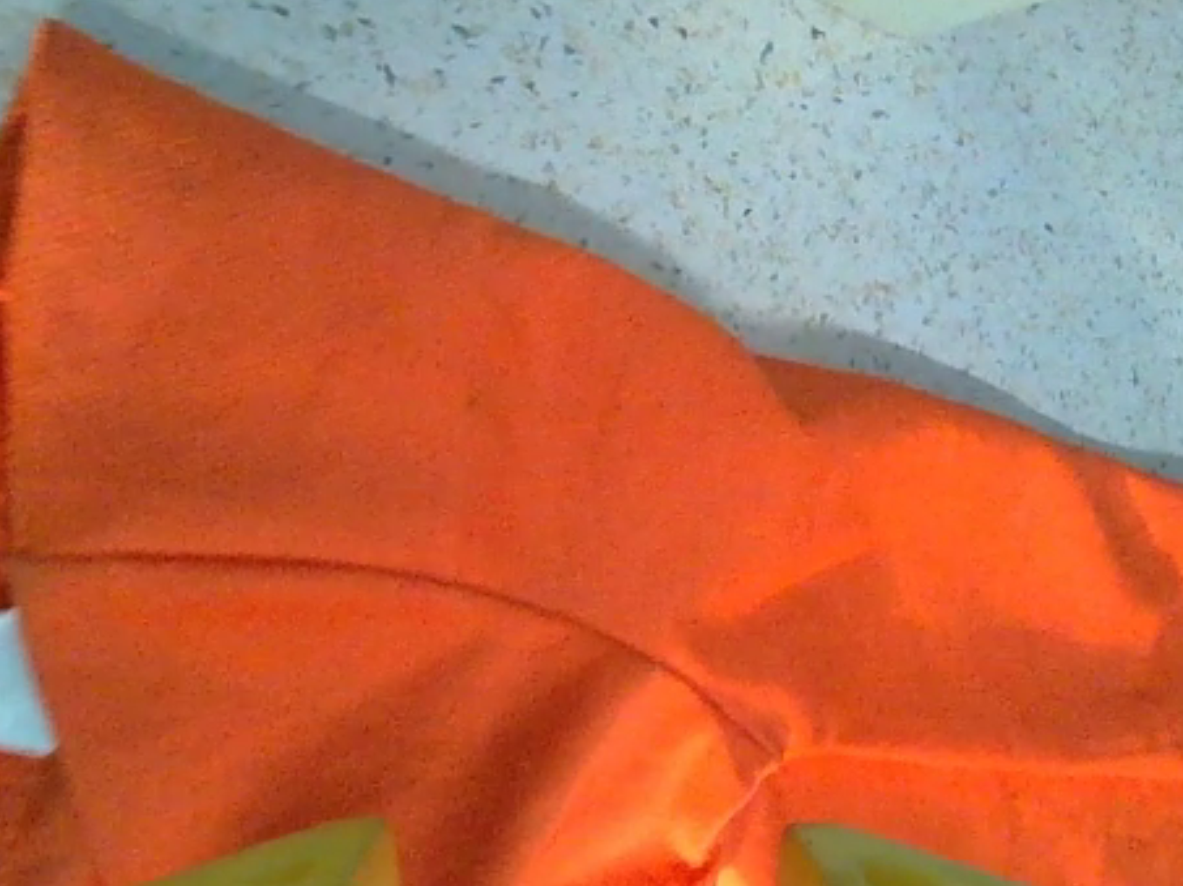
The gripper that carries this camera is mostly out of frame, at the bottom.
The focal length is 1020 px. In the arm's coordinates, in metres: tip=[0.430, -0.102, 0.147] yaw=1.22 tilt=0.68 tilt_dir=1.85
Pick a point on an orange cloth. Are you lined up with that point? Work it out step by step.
Orange cloth: at (377, 505)
Going straight down, the gripper lands at: (252, 634)
Error right in the image ≈ 0.024 m
Error up in the image ≈ 0.024 m
Image right, in the arm's axes = (cos(yaw), sin(yaw)) = (cos(1.22), sin(1.22)) = (0.344, 0.939)
Image up, in the arm's axes = (-sin(yaw), cos(yaw)) = (-0.939, 0.344)
Move = error right × image right + error up × image up = 0.024 × (0.344, 0.939) + 0.024 × (-0.939, 0.344) = (-0.014, 0.031) m
Target = tip + move = (0.430, -0.102) + (-0.014, 0.031) = (0.416, -0.071) m
Length of the move = √((-0.014)² + 0.031²) = 0.034 m
Lined up (within 0.02 m)? 0.034 ≥ 0.02, so no
